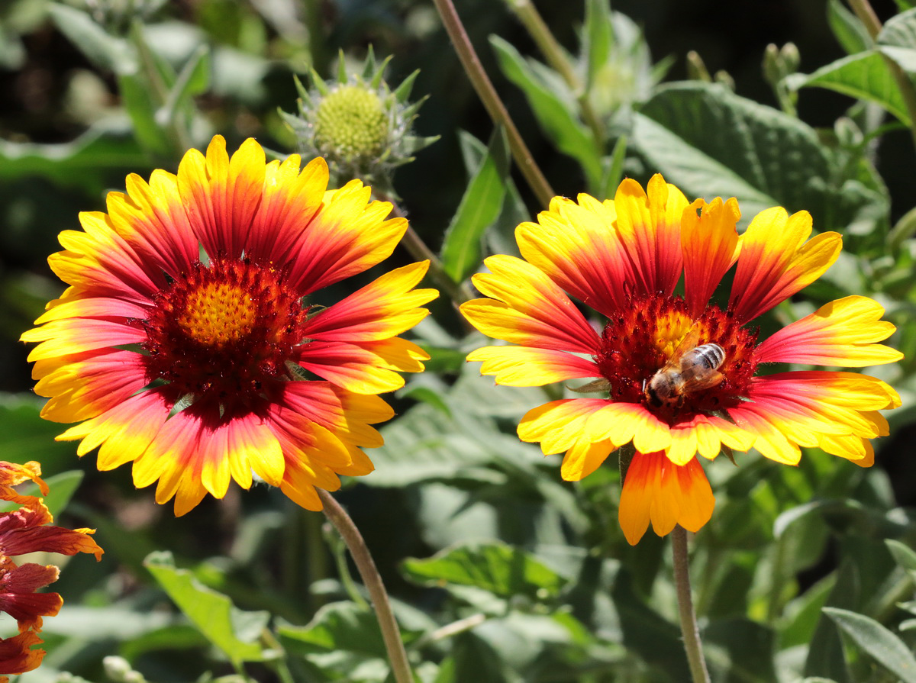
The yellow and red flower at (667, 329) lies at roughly 8.6 inches from the camera.
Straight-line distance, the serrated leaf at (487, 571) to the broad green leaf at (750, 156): 3.4 inches.
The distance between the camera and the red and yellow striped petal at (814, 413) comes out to 7.7 inches.
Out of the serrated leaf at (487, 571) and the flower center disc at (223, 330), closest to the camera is the flower center disc.
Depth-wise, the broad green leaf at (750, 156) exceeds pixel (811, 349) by 2.2 inches.
